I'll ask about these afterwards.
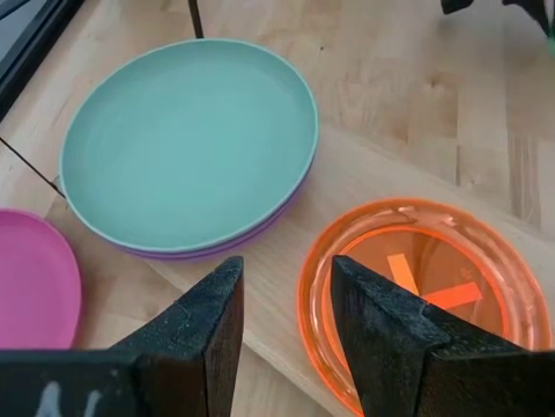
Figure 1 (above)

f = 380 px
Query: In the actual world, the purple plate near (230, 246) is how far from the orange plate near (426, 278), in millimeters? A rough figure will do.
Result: 138
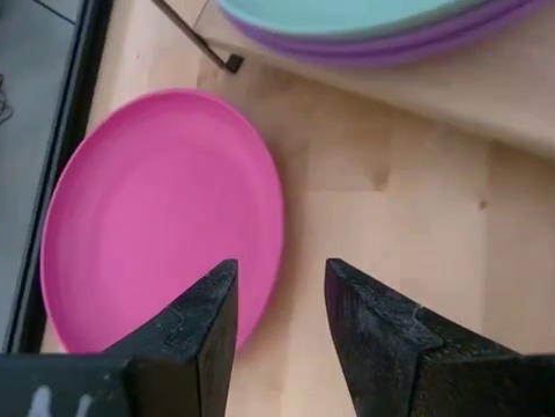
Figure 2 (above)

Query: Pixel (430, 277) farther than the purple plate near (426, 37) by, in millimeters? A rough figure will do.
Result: 49
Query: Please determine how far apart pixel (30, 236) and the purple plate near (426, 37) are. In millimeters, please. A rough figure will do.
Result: 309
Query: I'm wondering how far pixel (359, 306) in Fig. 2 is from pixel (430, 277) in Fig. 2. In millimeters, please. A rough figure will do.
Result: 116
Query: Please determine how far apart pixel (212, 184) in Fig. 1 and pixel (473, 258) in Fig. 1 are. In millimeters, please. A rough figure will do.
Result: 196
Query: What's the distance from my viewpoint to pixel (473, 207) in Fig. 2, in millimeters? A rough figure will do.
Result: 185
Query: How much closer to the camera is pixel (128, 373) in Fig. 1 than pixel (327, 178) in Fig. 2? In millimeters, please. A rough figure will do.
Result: 184
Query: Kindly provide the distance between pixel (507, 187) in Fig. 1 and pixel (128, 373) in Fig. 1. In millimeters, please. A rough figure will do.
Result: 390
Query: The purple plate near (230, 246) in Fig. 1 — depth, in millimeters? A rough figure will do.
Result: 246
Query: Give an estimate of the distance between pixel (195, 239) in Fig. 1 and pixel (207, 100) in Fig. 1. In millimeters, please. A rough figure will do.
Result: 129
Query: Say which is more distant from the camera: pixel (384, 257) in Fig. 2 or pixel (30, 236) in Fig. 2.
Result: pixel (30, 236) in Fig. 2
